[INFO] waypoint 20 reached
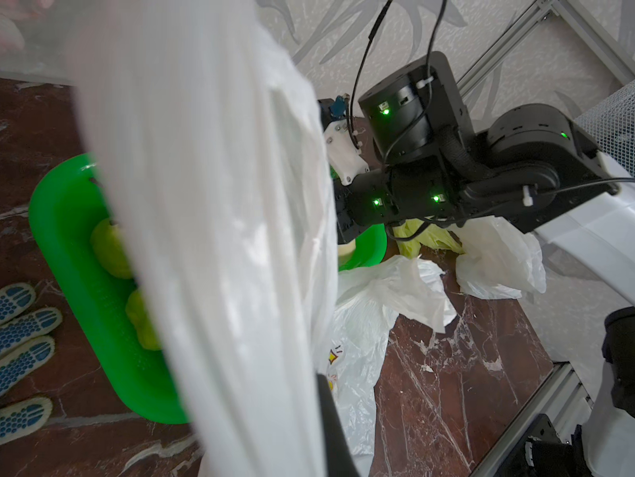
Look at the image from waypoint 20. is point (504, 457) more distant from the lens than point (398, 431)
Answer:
yes
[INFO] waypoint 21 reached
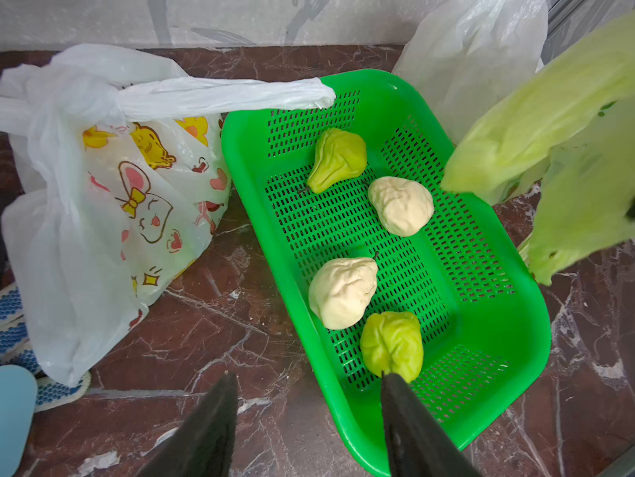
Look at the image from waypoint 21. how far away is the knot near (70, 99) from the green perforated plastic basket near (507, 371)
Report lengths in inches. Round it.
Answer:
about 17 inches
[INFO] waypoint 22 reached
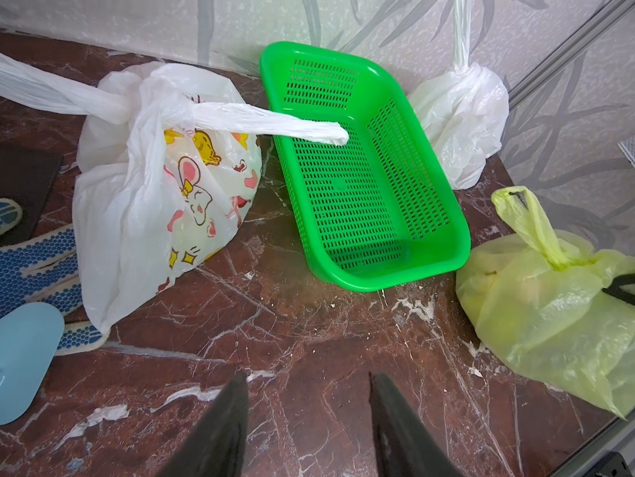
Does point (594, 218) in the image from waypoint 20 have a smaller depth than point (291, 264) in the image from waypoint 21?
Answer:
yes
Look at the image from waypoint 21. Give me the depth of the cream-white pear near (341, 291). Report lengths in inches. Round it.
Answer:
about 11 inches
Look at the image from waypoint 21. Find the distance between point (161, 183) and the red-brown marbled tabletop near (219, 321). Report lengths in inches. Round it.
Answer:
about 6 inches
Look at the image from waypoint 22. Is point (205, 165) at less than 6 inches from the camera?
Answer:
no
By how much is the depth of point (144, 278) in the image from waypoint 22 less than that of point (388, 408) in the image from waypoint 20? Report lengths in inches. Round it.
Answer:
7 inches
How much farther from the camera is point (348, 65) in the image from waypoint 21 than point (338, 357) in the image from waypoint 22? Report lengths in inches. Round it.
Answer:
5 inches
